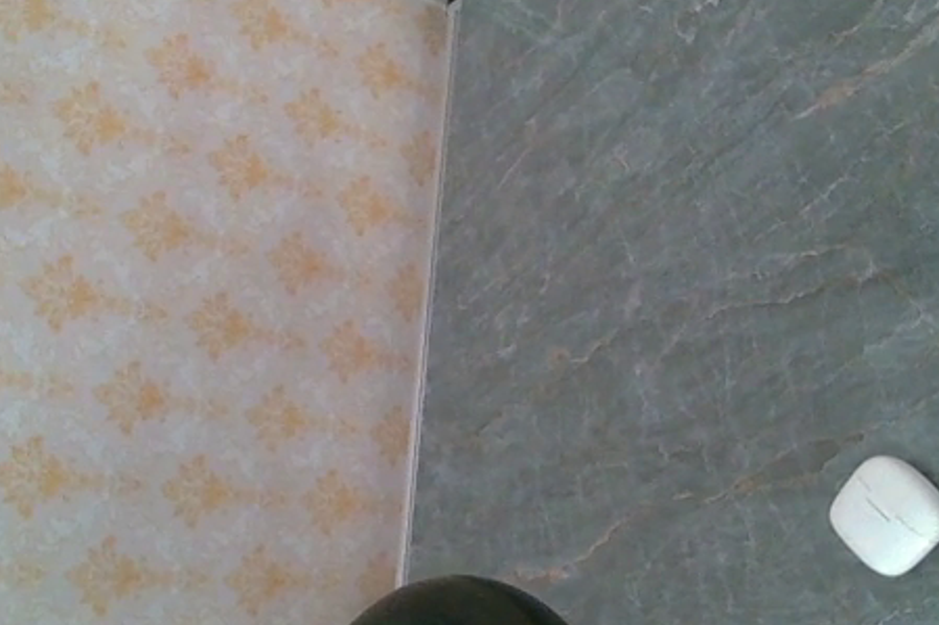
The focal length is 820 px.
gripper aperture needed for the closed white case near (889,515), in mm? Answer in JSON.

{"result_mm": 45}

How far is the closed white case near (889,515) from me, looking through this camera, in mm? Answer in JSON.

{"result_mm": 350}

